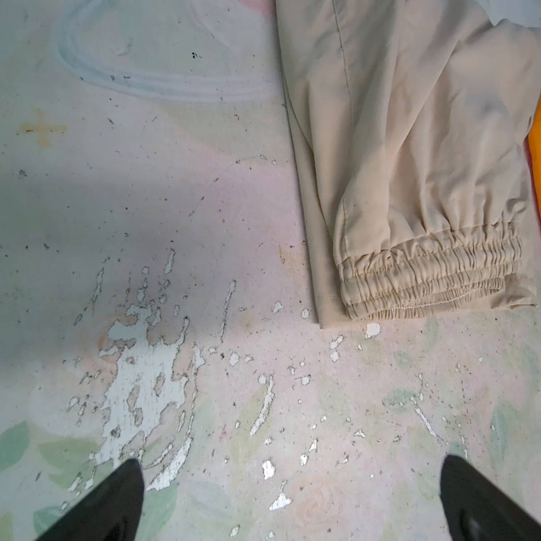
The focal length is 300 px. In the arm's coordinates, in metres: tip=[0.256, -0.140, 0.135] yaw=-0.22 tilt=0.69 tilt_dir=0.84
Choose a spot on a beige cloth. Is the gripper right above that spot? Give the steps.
Beige cloth: pixel (411, 85)
Going straight down, the gripper lands at: (220, 394)
Error right in the image ≈ 0.129 m
Error up in the image ≈ 0.214 m
Image right, in the arm's axes = (cos(yaw), sin(yaw)) = (cos(-0.22), sin(-0.22)) = (0.976, -0.218)
Image up, in the arm's axes = (-sin(yaw), cos(yaw)) = (0.218, 0.976)
Move = error right × image right + error up × image up = 0.129 × (0.976, -0.218) + 0.214 × (0.218, 0.976) = (0.173, 0.181) m
Target = tip + move = (0.256, -0.140) + (0.173, 0.181) = (0.429, 0.041) m
Length of the move = √(0.173² + 0.181²) = 0.250 m
Lined up (within 0.02 m)? 0.250 ≥ 0.02, so no
